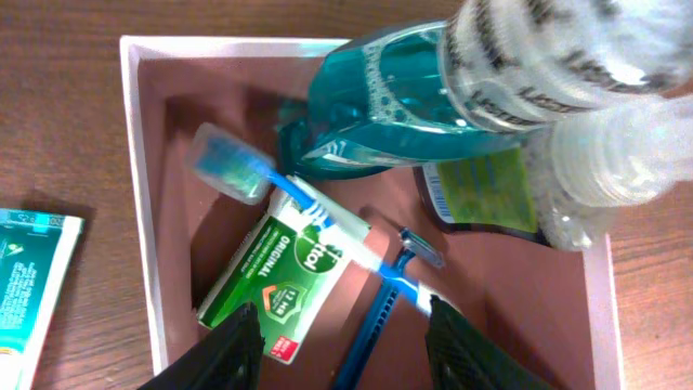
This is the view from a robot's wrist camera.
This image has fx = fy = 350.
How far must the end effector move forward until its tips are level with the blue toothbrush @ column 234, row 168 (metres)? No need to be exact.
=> About 0.08m
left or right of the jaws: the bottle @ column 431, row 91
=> Right
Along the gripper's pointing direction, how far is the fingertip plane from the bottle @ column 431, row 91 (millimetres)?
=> About 12mm
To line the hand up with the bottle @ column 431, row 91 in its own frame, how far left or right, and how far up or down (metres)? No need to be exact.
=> Right: 0.02m and up: 0.06m
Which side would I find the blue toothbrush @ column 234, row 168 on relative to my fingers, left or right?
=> Left
